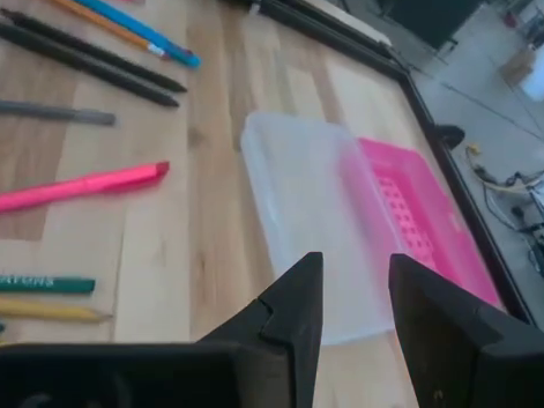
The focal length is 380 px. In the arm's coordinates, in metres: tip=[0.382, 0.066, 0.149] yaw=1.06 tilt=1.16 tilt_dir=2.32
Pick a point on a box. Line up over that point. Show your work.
Box: pixel (297, 223)
Going straight down, the gripper lands at: (175, 389)
Gap right in the image ≈ 0.074 m
Gap up in the image ≈ 0.150 m
Image right, in the arm's axes = (cos(yaw), sin(yaw)) = (cos(1.06), sin(1.06)) = (0.489, 0.872)
Image up, in the arm's axes = (-sin(yaw), cos(yaw)) = (-0.872, 0.489)
Move = gap right × image right + gap up × image up = 0.074 × (0.489, 0.872) + 0.150 × (-0.872, 0.489) = (-0.095, 0.138) m
Target = tip + move = (0.382, 0.066) + (-0.095, 0.138) = (0.287, 0.204) m
Length of the move = √((-0.095)² + 0.138²) = 0.168 m
Lined up before moving (within 0.02 m)? 0.168 ≥ 0.02, so no
